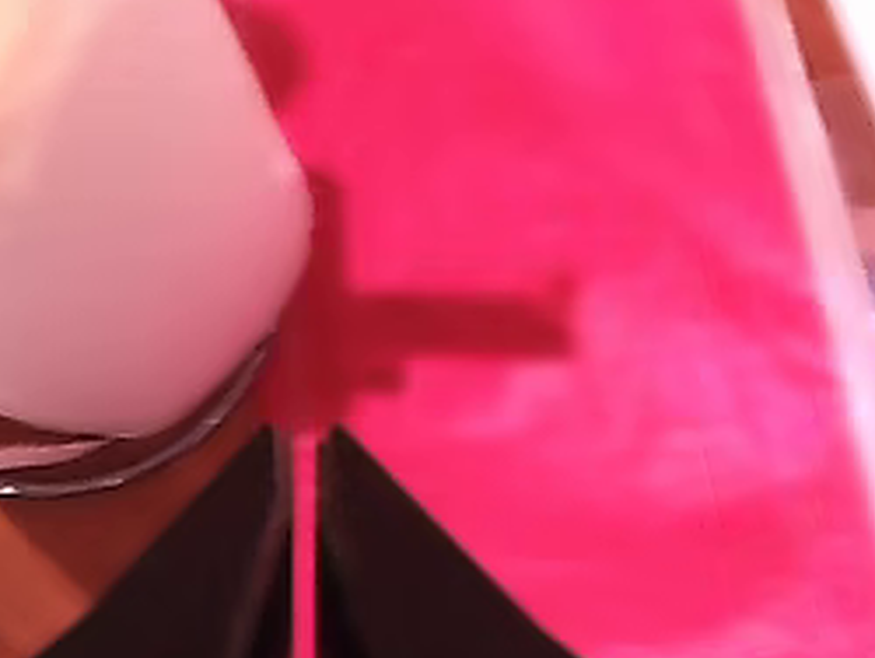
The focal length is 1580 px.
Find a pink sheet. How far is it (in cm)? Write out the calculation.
Location: (558, 313)
Edge pixels: (282, 337), (796, 214)
Size in pixels = sqrt((796 - 282)^2 + (337 - 214)^2) = 529 px
Actual size: about 14.8 cm
Depth = focal length * actual size / size in pixels = 1580 * 14.8 / 529 = 44.2 cm
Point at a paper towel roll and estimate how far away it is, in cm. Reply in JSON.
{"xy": [8, 12], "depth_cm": 23.0}
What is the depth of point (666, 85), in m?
0.455
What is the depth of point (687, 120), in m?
0.452
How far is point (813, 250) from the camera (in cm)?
43.8
